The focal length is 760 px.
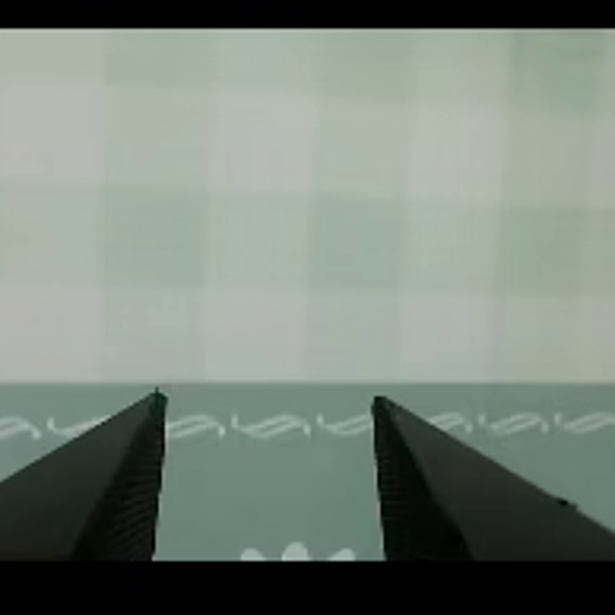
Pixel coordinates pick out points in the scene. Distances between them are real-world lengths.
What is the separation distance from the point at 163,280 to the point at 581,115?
181 millimetres

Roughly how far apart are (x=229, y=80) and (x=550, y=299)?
15.8 centimetres

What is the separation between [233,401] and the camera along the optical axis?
0.297 metres

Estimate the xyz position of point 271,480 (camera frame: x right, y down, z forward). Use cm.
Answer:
(-1.5, 6.9, 30.5)

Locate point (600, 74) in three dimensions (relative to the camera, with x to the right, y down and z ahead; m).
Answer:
(0.119, -0.095, 0.313)

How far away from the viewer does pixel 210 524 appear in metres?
0.303

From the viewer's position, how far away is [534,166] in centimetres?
31.1

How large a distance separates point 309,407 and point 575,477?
125mm

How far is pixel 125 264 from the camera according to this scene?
28.1 centimetres

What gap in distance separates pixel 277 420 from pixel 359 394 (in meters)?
0.035

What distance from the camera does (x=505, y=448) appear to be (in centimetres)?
32.6

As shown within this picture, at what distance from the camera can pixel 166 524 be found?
298 millimetres

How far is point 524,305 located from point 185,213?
0.472 feet

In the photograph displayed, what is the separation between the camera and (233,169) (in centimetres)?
28.6

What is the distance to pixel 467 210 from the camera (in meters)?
0.308

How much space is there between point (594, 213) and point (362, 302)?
10.5 cm

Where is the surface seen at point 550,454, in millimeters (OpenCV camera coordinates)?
(104, 64, 331)

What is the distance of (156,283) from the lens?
28.5cm
